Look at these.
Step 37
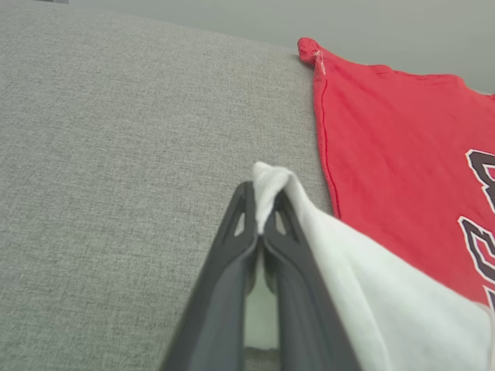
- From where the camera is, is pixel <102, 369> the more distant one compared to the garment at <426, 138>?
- no
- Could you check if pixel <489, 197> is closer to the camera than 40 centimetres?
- yes
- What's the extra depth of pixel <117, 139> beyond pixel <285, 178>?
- 12.0 centimetres
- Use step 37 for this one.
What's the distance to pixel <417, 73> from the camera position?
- 65.2 centimetres
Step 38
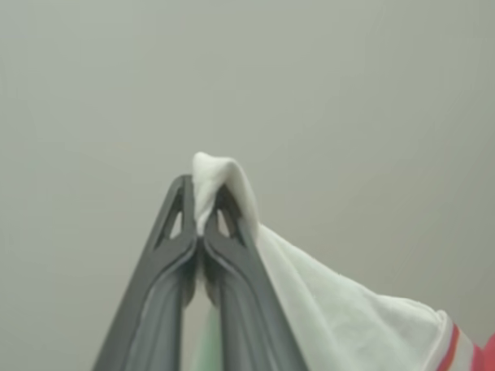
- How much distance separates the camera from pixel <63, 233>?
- 41.1 centimetres
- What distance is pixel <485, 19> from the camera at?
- 60.1 centimetres
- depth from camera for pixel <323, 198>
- 51.0 centimetres
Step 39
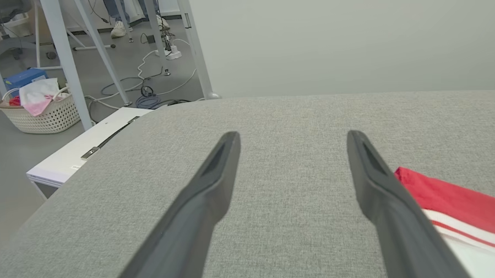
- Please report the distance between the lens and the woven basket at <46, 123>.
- 120.9 centimetres
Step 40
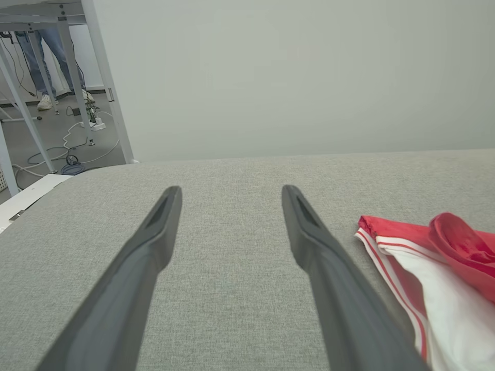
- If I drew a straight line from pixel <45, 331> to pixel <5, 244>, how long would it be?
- 18.3 centimetres
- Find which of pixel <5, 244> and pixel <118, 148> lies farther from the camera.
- pixel <118, 148>
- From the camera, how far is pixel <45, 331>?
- 19.9 centimetres
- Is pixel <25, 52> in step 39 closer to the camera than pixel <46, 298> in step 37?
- no
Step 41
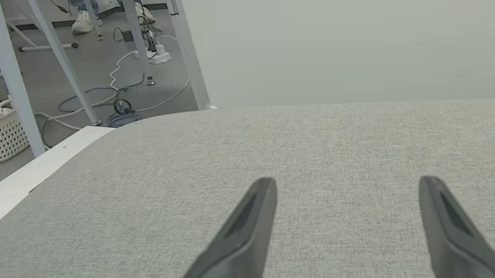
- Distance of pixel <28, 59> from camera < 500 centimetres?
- yes
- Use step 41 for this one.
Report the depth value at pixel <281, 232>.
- 25.4 centimetres
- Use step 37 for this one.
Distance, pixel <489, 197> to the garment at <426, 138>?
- 6.7 centimetres
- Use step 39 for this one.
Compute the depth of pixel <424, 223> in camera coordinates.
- 6.3 centimetres
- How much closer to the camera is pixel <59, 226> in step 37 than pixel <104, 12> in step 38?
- 27.8 centimetres
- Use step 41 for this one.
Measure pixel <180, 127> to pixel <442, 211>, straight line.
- 39.8 centimetres
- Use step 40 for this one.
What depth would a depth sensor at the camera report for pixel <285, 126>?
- 69.5 centimetres
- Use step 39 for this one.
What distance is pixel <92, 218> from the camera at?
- 29.4 centimetres
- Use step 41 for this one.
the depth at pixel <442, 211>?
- 8.0 centimetres
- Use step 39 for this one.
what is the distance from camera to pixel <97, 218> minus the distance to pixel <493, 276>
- 14.9 centimetres
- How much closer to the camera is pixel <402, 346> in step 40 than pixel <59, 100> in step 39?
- 115.2 centimetres
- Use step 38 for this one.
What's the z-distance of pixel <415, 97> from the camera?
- 55.7 centimetres
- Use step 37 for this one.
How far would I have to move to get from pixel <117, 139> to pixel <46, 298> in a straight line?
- 10.4 centimetres
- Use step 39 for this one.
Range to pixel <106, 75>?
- 181.3 centimetres
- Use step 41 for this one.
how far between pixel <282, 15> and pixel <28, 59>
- 229.4 centimetres
